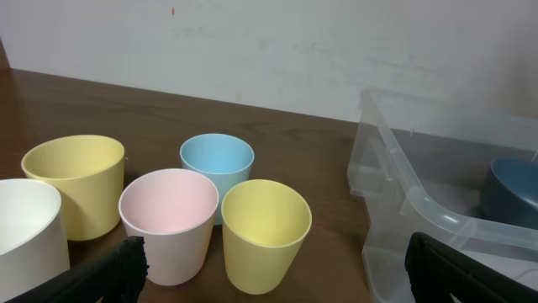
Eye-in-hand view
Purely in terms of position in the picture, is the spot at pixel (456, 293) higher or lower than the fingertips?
lower
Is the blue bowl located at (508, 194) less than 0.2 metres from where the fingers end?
nope
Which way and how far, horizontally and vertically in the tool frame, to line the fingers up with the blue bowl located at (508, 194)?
0.292 metres to the right, then 0.120 metres down
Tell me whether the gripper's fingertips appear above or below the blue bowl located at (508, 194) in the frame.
below
